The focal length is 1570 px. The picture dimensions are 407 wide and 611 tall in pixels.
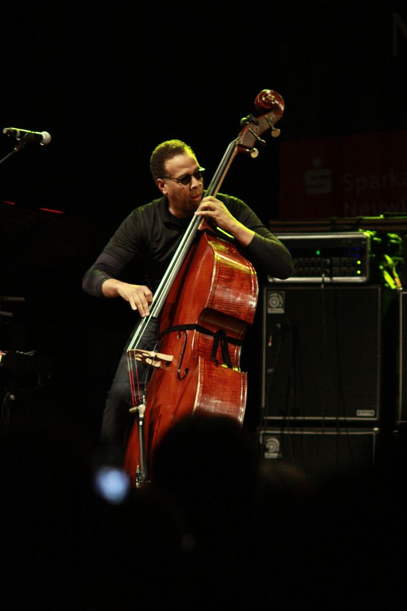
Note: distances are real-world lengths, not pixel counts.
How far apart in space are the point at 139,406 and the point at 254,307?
26.9 inches

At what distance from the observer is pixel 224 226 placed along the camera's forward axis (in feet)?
21.8

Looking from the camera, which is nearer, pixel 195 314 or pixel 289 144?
pixel 195 314

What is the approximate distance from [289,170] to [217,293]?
6.19 meters

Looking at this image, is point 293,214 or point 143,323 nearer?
point 143,323

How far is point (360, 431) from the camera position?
8.71 m

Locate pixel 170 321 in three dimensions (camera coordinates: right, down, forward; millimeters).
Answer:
(-135, 65, 6492)

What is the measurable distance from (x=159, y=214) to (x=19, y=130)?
97cm

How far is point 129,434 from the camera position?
263 inches

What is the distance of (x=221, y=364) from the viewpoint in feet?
20.3

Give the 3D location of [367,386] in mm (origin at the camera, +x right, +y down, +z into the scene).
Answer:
(914, 454, 8773)

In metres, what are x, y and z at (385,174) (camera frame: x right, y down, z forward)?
(1.35, -0.97, 11.66)

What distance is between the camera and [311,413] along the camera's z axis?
8883 millimetres

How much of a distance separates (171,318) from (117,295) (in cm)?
46

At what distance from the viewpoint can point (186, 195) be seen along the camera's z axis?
7.19 meters

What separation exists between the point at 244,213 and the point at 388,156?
451 centimetres

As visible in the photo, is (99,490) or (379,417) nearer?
(99,490)

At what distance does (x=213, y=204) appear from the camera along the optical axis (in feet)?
21.7

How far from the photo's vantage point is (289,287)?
9.12 metres

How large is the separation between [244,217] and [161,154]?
50 centimetres

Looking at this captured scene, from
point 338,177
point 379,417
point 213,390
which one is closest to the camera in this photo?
point 213,390

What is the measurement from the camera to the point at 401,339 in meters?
8.78

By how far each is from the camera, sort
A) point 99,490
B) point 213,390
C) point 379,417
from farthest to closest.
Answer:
point 379,417, point 213,390, point 99,490
